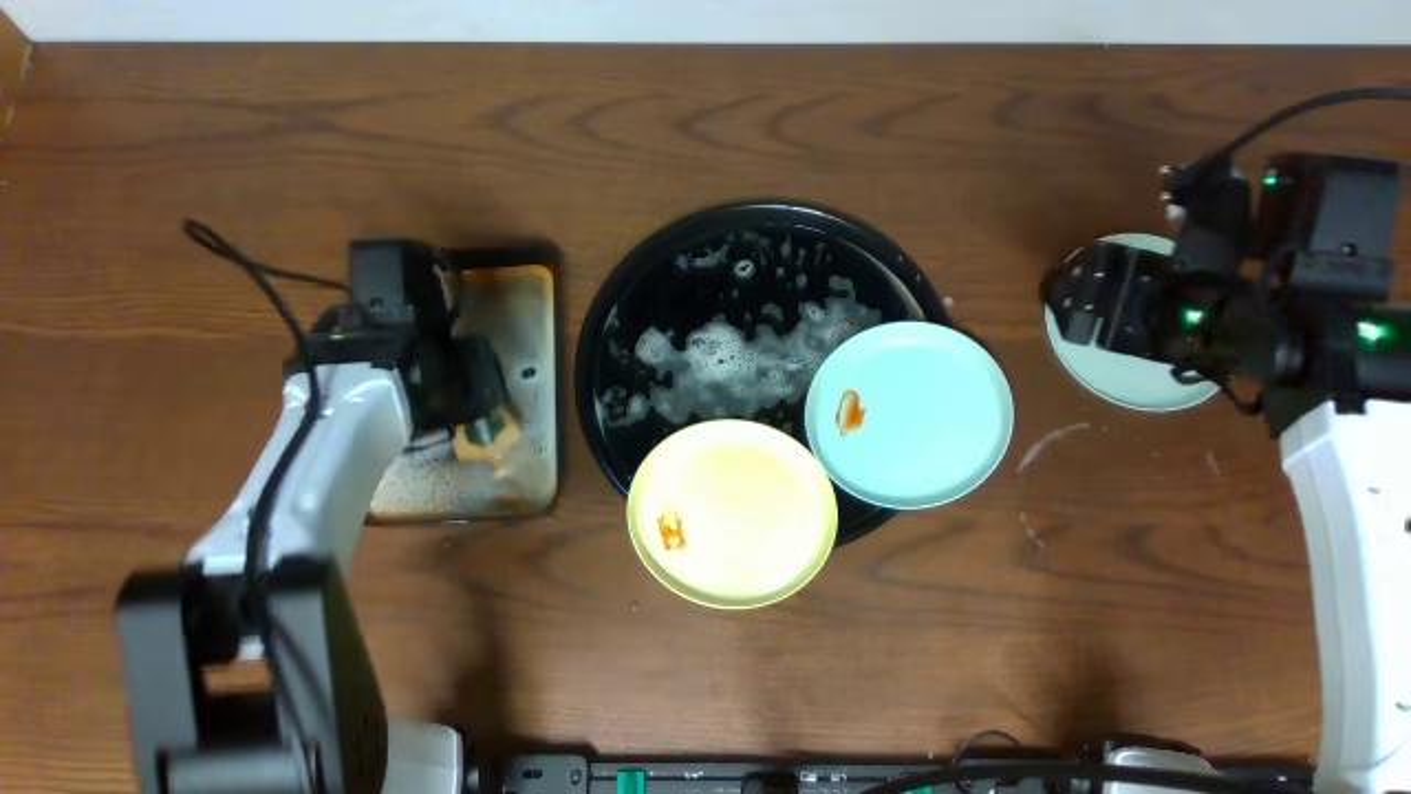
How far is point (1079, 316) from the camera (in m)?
0.651
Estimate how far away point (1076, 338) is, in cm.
65.5
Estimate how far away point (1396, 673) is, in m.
0.411
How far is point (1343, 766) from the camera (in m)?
0.419
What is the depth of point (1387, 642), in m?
0.417
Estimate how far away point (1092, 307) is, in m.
0.645
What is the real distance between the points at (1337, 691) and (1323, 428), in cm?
11.7
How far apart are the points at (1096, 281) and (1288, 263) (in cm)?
12.1
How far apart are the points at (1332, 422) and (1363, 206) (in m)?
0.129
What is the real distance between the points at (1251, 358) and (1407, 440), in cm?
8.2
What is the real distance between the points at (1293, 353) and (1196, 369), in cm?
17.7
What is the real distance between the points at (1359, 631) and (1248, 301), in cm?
20.8
